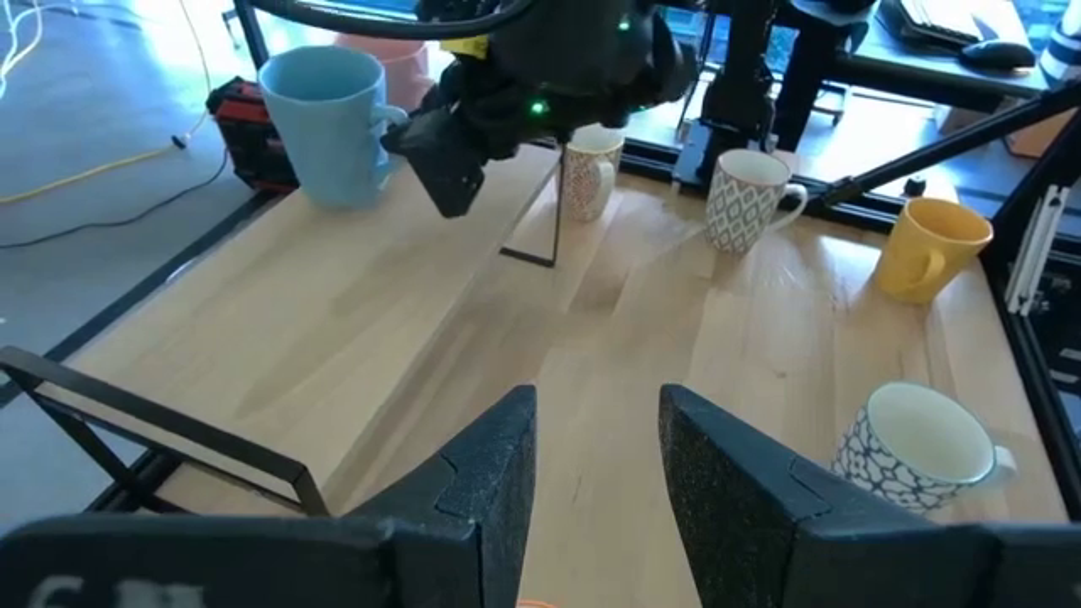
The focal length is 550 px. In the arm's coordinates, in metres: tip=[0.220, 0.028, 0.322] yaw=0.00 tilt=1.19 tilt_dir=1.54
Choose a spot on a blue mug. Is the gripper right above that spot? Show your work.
Blue mug: pixel (321, 81)
Where the gripper would land: below the image
Offset right in the image ≈ -0.185 m
Offset up in the image ≈ 0.379 m
Image right, in the arm's axes = (cos(yaw), sin(yaw)) = (cos(0.00), sin(0.00)) = (1.000, 0.000)
Image up, in the arm's axes = (-sin(yaw), cos(yaw)) = (0.000, 1.000)
Move = offset right * image right + offset up * image up = -0.185 * (1.000, 0.000) + 0.379 * (0.000, 1.000) = (-0.185, 0.379) m
New position = tip + move = (0.220, 0.028) + (-0.185, 0.379) = (0.035, 0.407) m
Distance to move = sqrt((-0.185)^2 + 0.379^2) = 0.422 m
Lined up (within 0.02 m)? 0.422 >= 0.02, so no
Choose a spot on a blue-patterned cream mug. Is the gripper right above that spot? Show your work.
Blue-patterned cream mug: pixel (939, 446)
Where the gripper would land: below the image
Offset right in the image ≈ 0.302 m
Offset up in the image ≈ 0.164 m
Image right, in the arm's axes = (cos(yaw), sin(yaw)) = (cos(0.00), sin(0.00)) = (1.000, 0.000)
Image up, in the arm's axes = (-sin(yaw), cos(yaw)) = (0.000, 1.000)
Move = offset right * image right + offset up * image up = 0.302 * (1.000, 0.000) + 0.164 * (0.000, 1.000) = (0.302, 0.164) m
New position = tip + move = (0.220, 0.028) + (0.302, 0.164) = (0.522, 0.192) m
Distance to move = sqrt(0.302^2 + 0.164^2) = 0.344 m
Lined up (within 0.02 m)? 0.344 >= 0.02, so no
